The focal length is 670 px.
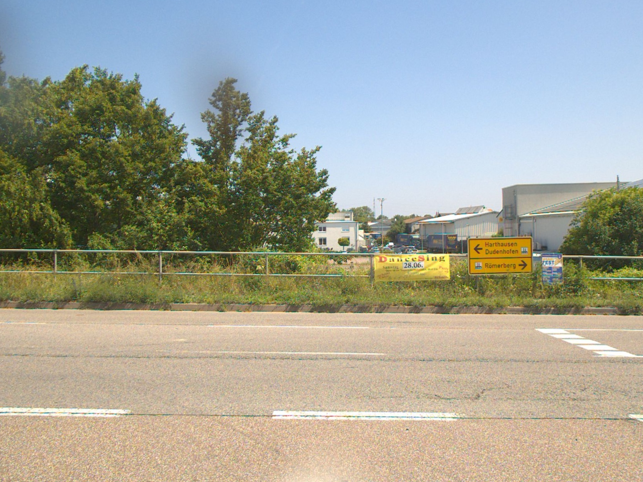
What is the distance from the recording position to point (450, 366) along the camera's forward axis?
8.30 m

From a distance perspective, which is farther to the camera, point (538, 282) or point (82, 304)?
point (538, 282)

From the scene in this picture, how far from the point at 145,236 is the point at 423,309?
912 centimetres

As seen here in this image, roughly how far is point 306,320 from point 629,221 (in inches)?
828

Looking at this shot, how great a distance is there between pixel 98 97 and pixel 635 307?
1703 cm

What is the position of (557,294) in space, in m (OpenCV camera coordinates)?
(6.63, 1.43, 18.70)

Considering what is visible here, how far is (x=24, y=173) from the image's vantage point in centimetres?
2193

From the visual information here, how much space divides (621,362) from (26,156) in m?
21.0

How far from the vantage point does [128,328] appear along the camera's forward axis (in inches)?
474

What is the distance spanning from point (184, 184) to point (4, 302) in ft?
25.4

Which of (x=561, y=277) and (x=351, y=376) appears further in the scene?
(x=561, y=277)

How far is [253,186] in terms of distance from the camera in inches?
807

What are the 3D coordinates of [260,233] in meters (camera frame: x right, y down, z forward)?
(-2.09, -0.24, 23.05)

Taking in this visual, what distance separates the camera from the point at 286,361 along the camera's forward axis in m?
8.50

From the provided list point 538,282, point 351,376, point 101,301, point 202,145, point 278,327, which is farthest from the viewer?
point 202,145

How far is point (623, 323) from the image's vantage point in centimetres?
1344

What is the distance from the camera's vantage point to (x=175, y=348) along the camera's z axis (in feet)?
31.8

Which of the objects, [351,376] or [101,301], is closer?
[351,376]

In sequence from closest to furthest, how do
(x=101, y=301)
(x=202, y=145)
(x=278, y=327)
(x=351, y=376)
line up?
(x=351, y=376)
(x=278, y=327)
(x=101, y=301)
(x=202, y=145)

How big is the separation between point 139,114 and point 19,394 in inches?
672

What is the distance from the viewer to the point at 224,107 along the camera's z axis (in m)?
22.0

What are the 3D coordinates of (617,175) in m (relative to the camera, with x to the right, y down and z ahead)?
(26.75, -5.67, 59.87)

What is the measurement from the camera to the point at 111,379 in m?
7.42
